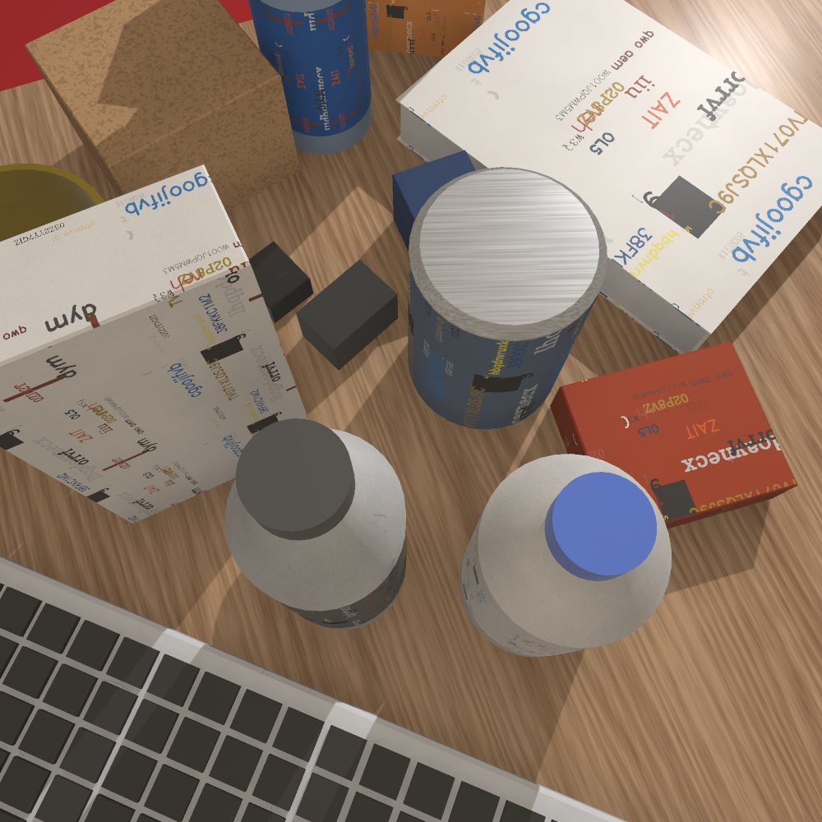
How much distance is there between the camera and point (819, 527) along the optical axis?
0.356m

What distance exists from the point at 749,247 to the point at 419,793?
0.951 feet

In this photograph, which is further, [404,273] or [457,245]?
[404,273]

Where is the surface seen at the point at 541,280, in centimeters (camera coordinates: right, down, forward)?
(4.7, -4.7, 27.4)

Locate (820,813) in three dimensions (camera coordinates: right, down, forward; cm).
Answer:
(17.0, 16.7, 31.5)

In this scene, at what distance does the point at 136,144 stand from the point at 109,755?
0.261m

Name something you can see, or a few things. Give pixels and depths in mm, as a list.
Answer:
- can [499,293]: 272 mm

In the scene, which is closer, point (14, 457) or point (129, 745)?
point (129, 745)

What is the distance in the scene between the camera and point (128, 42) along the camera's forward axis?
1.183 ft

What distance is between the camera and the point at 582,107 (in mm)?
398

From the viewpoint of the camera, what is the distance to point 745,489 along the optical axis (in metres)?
0.333

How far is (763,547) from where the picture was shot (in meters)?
0.352

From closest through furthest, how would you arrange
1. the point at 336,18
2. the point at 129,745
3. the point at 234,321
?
1. the point at 234,321
2. the point at 129,745
3. the point at 336,18

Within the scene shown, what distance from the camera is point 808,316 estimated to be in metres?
0.393

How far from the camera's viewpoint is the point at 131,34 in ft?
1.188

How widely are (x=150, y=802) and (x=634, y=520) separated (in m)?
0.223

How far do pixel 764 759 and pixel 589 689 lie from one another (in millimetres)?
77

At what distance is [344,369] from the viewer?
38.1cm
